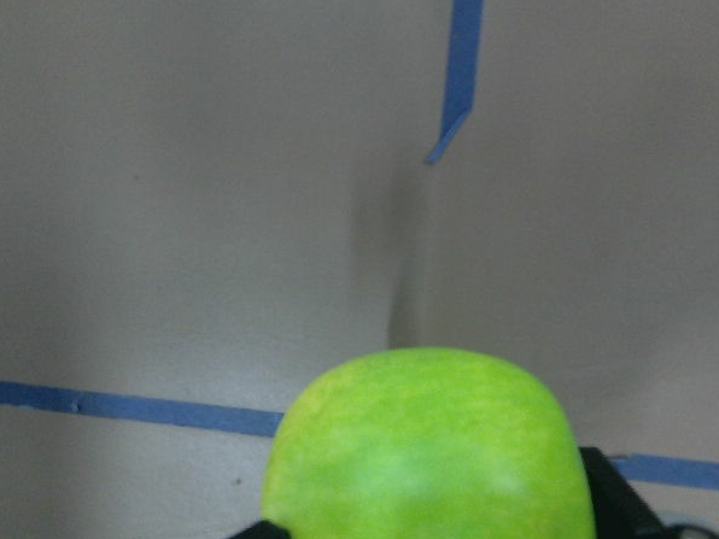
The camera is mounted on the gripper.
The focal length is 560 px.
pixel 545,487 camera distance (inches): 4.9
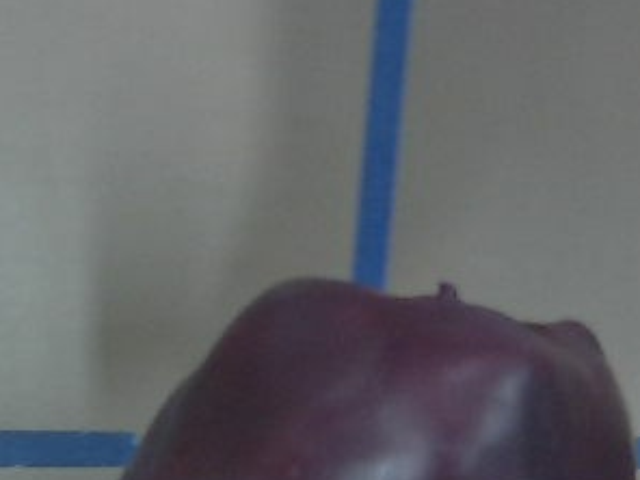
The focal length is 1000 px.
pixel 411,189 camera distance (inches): 11.0
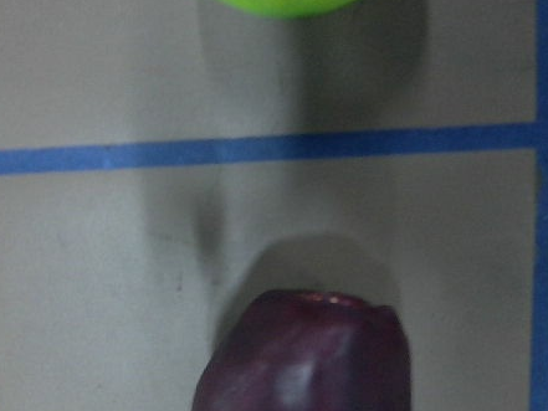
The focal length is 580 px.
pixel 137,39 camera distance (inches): 8.3
